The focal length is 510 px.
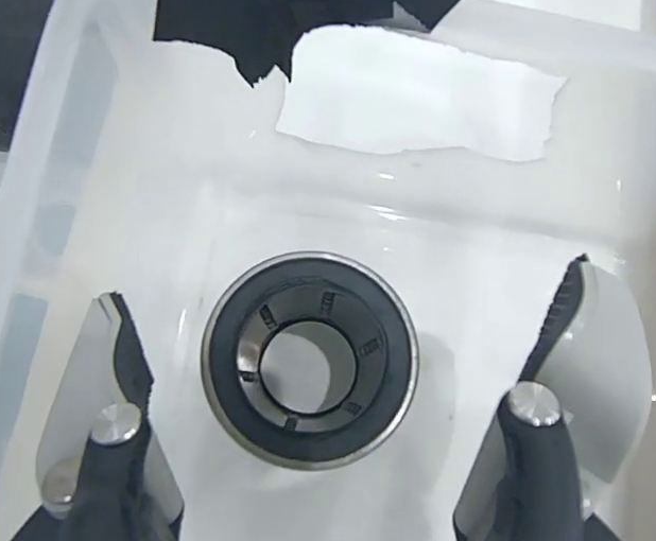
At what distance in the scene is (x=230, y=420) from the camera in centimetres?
11.5

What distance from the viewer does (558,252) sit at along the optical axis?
19.9 cm

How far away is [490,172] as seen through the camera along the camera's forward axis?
16.6 centimetres

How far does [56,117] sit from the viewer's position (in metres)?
0.103

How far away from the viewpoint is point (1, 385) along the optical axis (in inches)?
3.59

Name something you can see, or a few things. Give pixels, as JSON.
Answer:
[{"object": "black-and-steel bearing ring", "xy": [308, 368]}]

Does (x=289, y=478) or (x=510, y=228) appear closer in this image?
(x=289, y=478)

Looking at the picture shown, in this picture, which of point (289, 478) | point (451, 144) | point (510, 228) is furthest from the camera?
point (510, 228)

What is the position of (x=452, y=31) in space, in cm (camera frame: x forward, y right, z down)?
(11.1, 2.7, -5.3)

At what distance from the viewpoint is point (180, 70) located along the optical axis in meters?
0.141

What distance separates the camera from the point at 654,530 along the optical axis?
0.157 meters

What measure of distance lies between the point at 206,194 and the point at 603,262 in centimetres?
16.0

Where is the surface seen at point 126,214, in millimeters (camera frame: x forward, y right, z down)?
(196, -77, -21)

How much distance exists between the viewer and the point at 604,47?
109 millimetres

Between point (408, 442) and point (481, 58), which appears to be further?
point (408, 442)

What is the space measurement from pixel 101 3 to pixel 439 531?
0.616 ft

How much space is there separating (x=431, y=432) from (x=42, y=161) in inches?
5.88

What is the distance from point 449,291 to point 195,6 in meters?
0.129
